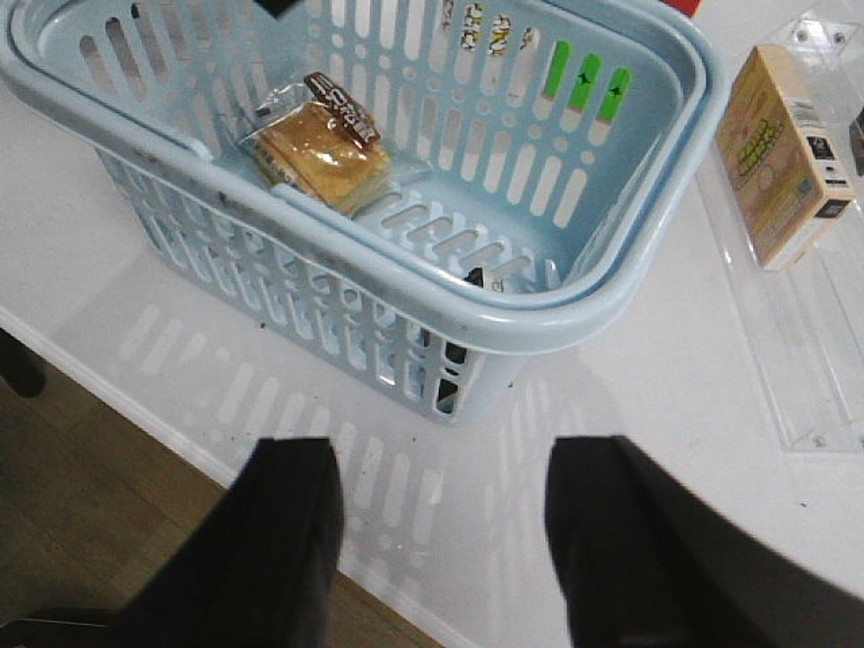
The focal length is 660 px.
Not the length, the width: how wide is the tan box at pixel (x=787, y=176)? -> 8.6 centimeters
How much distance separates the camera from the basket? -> 41.0 centimeters
